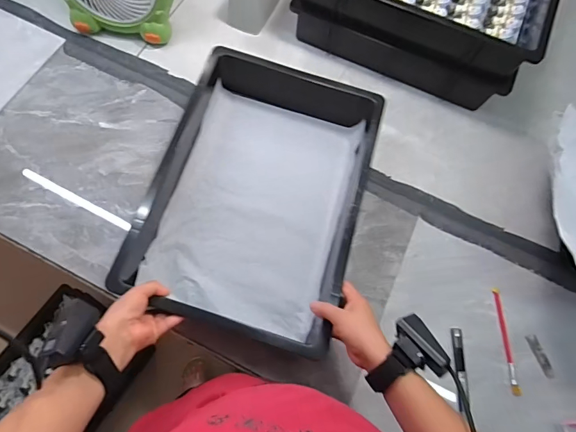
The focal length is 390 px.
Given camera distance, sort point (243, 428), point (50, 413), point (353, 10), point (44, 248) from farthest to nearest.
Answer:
point (353, 10)
point (44, 248)
point (50, 413)
point (243, 428)

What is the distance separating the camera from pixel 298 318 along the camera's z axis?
24.03 inches

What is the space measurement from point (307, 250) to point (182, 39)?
21.65 inches

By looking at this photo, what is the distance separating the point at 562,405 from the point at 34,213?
35.75 inches

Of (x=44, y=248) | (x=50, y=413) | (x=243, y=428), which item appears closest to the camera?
(x=243, y=428)

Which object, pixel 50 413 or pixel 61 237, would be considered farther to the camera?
pixel 61 237

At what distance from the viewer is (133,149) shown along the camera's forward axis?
71.4cm

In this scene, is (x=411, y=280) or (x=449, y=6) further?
(x=449, y=6)

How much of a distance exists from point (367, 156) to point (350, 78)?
269mm

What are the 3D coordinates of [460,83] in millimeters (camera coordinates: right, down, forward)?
(323, -250, 768)

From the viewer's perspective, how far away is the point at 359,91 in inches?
27.10

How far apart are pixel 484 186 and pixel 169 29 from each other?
27.43 inches

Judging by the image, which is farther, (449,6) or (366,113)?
(449,6)

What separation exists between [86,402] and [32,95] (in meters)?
0.646

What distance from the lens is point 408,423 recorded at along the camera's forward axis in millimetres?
440

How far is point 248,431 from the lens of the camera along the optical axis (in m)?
0.282

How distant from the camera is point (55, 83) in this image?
75.8 cm

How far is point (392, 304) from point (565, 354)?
26.7 cm

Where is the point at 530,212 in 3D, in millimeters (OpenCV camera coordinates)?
(422, -6, 723)

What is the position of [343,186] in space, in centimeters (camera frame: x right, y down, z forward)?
(9.6, -5.3, 70.4)

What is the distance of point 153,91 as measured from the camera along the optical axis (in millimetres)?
775

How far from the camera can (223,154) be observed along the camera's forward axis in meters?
0.697

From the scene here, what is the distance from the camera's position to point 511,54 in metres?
0.673
